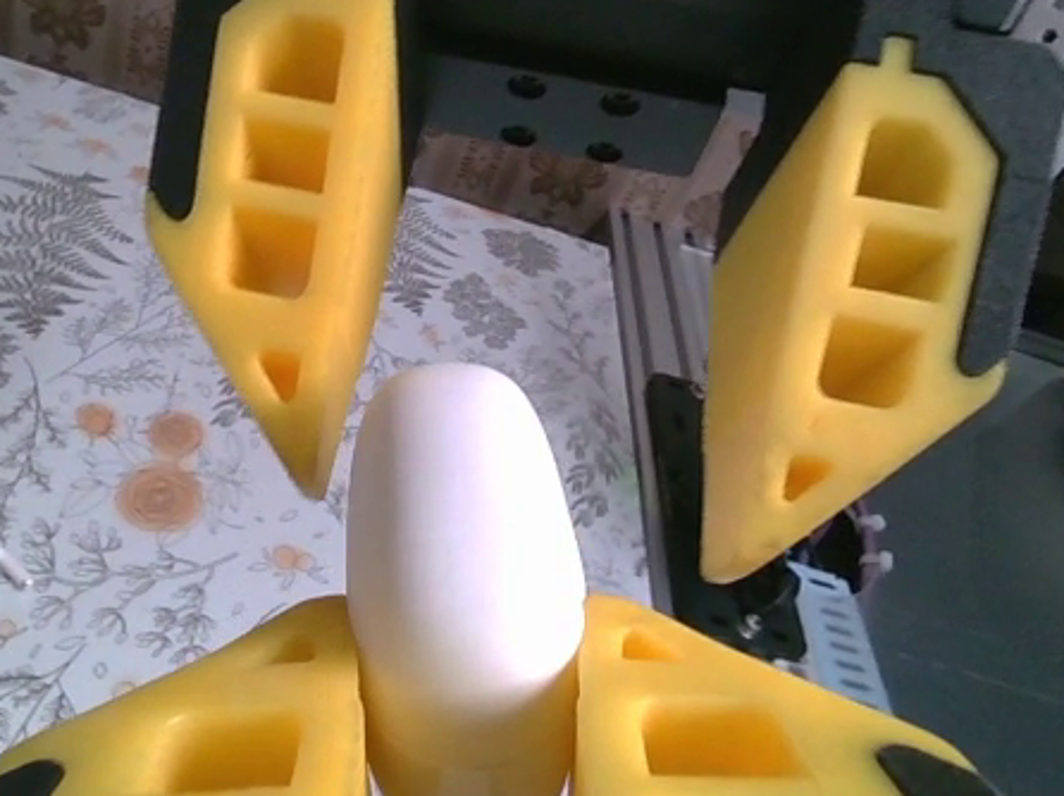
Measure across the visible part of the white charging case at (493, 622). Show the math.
Real size ≈ 1.9 cm
Endpoints: (351, 622), (583, 622)
Size in the image = 583 - 351 = 232 px
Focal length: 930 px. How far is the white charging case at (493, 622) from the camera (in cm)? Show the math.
Distance = focal length · real size / size in the image = 930 · 1.9 / 232 = 7.6 cm
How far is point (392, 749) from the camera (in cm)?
7.5
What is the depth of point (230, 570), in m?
0.421
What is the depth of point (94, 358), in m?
0.490
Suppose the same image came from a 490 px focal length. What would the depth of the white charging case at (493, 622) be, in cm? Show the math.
Distance = focal length · real size / size in the image = 490 · 1.9 / 232 = 4.0 cm
